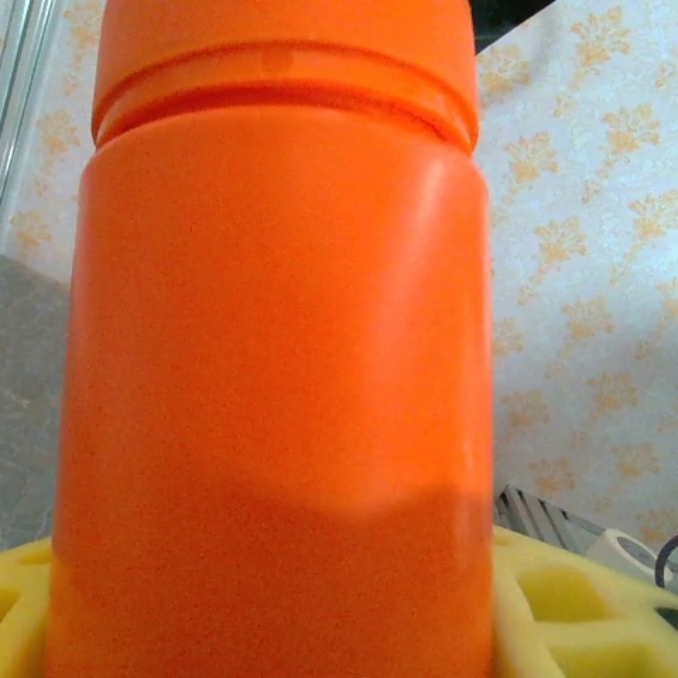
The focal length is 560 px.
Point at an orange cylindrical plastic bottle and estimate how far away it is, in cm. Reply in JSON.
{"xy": [273, 512], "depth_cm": 4.8}
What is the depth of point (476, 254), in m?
0.058
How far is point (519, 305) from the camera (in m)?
0.621
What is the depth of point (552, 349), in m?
0.628
